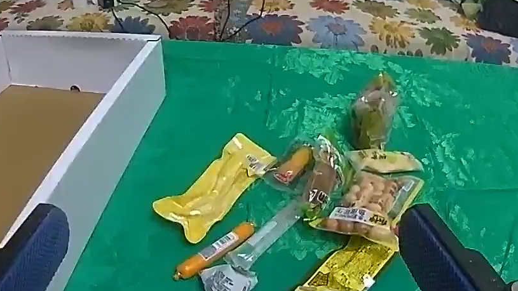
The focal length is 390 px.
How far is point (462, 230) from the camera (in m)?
0.369
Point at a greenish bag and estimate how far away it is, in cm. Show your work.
Pixel: (375, 112)
Opposite edges: (351, 105), (394, 117)
Apparent size = √((394 - 351)² + (117 - 105)²) = 45 px
True size ≈ 5.8 cm
Distance from the camera = focal length × true size / apparent size = 390 × 5.8 / 45 = 50.3 cm
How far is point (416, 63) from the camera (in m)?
0.723
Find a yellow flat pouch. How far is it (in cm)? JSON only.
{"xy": [210, 188], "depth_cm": 41.8}
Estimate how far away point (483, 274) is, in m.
0.068
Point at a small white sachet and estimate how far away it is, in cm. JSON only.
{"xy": [229, 290], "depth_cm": 31.3}
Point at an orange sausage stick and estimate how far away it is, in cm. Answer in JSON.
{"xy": [215, 250], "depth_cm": 35.2}
